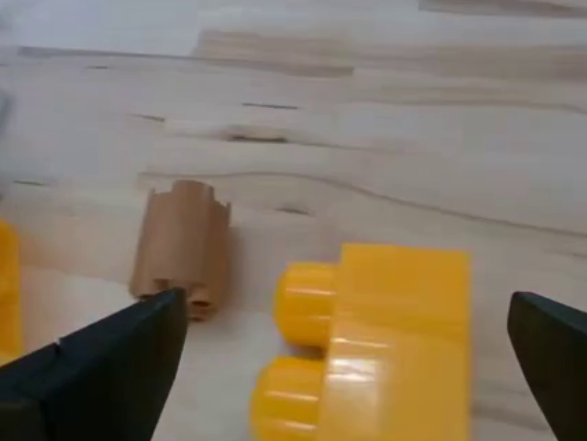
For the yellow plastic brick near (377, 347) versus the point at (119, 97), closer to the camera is the yellow plastic brick near (377, 347).
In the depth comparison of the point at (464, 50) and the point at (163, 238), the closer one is the point at (163, 238).
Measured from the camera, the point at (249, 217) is 7.4in away.
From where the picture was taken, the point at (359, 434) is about 4.4in away.
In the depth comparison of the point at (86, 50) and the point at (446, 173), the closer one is the point at (446, 173).
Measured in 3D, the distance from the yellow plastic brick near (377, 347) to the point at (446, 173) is 3.6in.
